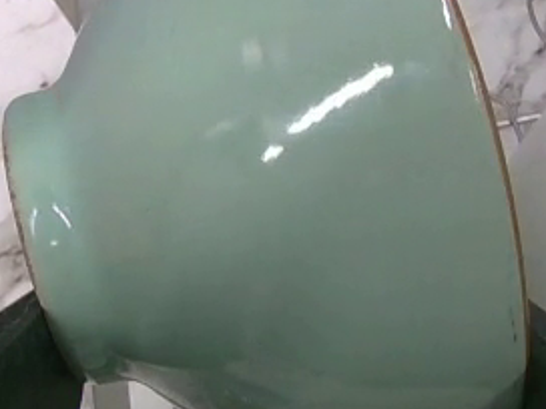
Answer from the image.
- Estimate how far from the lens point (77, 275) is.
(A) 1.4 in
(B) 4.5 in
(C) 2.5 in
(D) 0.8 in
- (B) 4.5 in
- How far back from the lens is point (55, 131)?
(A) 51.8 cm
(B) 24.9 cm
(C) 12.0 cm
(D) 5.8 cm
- (C) 12.0 cm
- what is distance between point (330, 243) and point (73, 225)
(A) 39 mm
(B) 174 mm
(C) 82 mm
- (A) 39 mm
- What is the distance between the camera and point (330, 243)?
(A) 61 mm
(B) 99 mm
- (B) 99 mm
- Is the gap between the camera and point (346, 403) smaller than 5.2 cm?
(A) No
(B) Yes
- (A) No
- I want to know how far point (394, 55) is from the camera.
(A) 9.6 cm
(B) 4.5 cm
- (A) 9.6 cm
